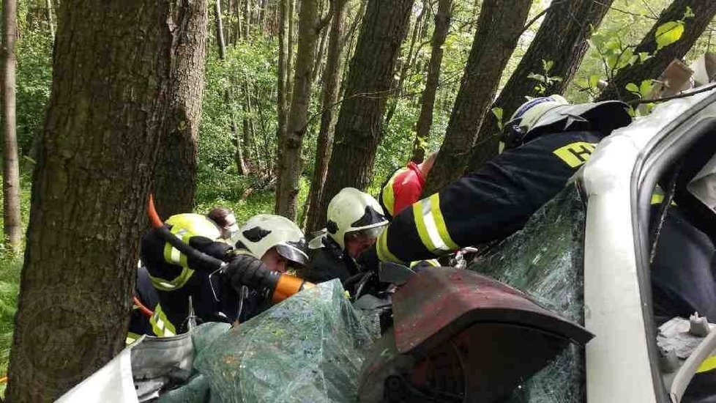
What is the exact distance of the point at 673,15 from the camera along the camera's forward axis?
4.09m

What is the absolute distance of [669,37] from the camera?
2434 mm

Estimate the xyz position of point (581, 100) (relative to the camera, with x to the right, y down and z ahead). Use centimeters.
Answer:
(398, -181, 899)

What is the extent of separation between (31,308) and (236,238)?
5.05ft

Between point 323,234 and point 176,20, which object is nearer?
point 176,20

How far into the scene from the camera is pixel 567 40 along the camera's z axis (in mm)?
3846

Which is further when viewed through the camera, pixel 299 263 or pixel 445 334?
pixel 299 263

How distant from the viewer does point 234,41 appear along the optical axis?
72.1 ft

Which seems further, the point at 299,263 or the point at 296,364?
the point at 299,263

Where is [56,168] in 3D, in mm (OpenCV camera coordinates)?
(-860, -95, 1438)

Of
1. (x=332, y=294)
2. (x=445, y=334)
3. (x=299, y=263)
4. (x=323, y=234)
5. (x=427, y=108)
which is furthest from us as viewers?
(x=427, y=108)

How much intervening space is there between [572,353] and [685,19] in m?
4.19

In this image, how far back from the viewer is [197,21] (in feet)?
11.3

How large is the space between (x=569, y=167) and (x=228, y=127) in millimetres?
15848

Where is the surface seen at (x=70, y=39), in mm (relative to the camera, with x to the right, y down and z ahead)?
(-771, -433, 1355)

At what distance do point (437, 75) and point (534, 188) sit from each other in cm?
536

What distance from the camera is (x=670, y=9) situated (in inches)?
165

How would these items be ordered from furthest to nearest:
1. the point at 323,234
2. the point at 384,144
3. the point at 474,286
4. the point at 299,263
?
the point at 384,144, the point at 323,234, the point at 299,263, the point at 474,286

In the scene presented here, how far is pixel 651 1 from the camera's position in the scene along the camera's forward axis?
809 cm

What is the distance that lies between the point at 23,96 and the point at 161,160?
53.4 ft

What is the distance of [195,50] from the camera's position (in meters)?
3.67

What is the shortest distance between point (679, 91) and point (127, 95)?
2.79 metres

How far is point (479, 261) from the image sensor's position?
1820mm
